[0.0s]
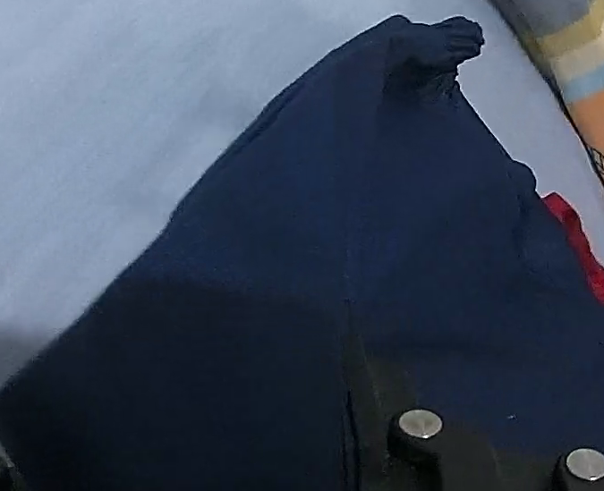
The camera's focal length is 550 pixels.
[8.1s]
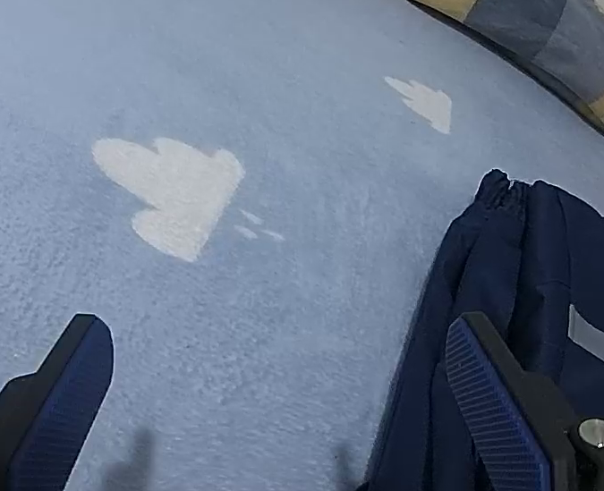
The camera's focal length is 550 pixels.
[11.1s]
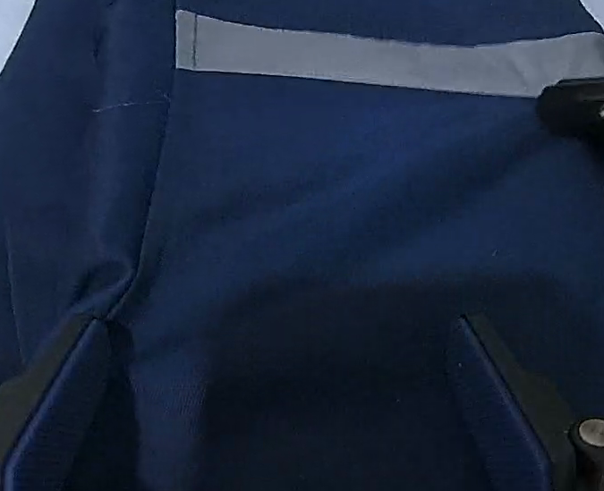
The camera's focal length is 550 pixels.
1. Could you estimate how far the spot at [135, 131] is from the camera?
Roughly 5.2in.
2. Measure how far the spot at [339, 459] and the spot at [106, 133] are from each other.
It's about 3.7in.
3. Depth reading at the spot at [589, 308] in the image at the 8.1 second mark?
Somewhere near 11.9in.
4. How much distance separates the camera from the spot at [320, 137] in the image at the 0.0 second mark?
That's 5.9in.
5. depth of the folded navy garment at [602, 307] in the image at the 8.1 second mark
Approximately 12.1in.
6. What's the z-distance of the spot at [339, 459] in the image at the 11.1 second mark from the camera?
I'd say 4.3in.
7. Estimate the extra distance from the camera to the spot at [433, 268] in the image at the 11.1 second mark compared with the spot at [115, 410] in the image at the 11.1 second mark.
The spot at [433, 268] in the image at the 11.1 second mark sits 0.9in further back.
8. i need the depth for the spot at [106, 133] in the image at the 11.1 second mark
Depth: 5.1in.
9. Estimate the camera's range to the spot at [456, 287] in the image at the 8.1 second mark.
12.2in or so.
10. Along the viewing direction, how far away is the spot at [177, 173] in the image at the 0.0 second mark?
Maybe 6.6in.
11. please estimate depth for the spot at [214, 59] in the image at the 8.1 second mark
It's about 15.6in away.
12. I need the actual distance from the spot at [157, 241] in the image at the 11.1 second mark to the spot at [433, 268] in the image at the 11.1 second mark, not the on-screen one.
Estimated: 2.6in.
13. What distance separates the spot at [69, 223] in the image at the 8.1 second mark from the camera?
Close to 10.0in.
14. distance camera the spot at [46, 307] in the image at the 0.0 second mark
Maybe 4.9in.
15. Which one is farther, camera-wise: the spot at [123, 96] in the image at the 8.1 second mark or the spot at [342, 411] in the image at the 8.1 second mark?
the spot at [123, 96] in the image at the 8.1 second mark
